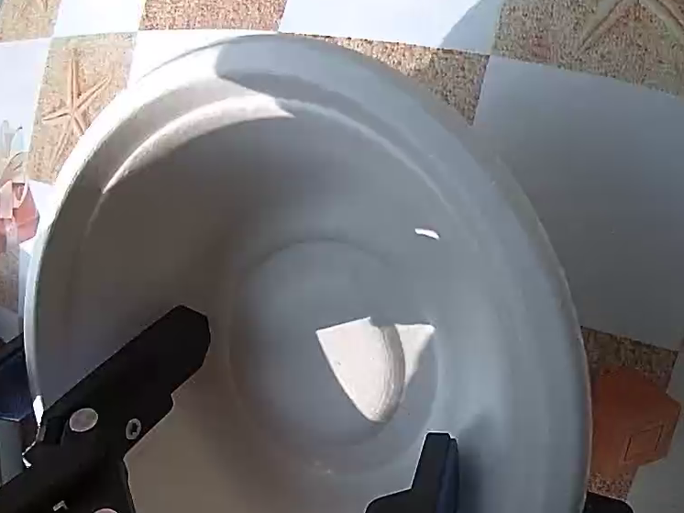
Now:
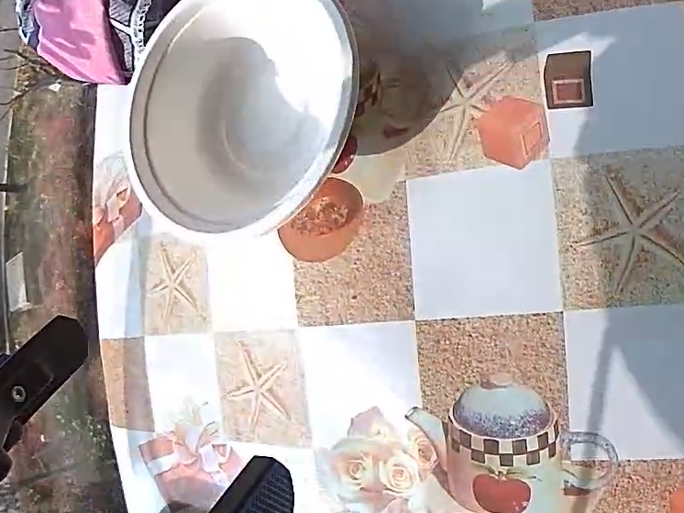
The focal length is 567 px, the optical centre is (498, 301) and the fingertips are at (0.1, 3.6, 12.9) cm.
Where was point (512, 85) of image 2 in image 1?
out of view
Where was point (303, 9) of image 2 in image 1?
out of view
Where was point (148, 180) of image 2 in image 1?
out of view
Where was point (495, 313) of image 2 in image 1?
[389, 39]
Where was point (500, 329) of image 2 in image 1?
[389, 63]
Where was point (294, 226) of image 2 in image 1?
out of view
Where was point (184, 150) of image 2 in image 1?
out of view
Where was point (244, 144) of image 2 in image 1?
out of view
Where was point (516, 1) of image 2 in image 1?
out of view
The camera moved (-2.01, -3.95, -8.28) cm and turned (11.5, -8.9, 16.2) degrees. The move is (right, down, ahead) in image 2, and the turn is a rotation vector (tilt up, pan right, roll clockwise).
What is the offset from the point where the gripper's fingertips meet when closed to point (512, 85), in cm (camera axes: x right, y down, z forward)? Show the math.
In image 1: out of view, so can't triangulate
Depth by eye ≈ 23.1 cm
Right of the camera ≈ 0.6 cm
Down from the camera ≈ -9.3 cm
From the fingertips = (right, down, depth) − fingertips = (0.6, -9.3, 23.1) − (0.1, 3.6, 12.9) = (0.5, -12.9, 10.2) cm
Is that point where the fingertips would close? no
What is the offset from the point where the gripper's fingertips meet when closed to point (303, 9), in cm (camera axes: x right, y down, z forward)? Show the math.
In image 1: out of view, so can't triangulate
Depth by eye ≈ 21.8 cm
Right of the camera ≈ -8.7 cm
Down from the camera ≈ -13.0 cm
From the fingertips = (right, down, depth) − fingertips = (-8.7, -13.0, 21.8) − (0.1, 3.6, 12.9) = (-8.8, -16.6, 8.9) cm
Is that point where the fingertips would close? no
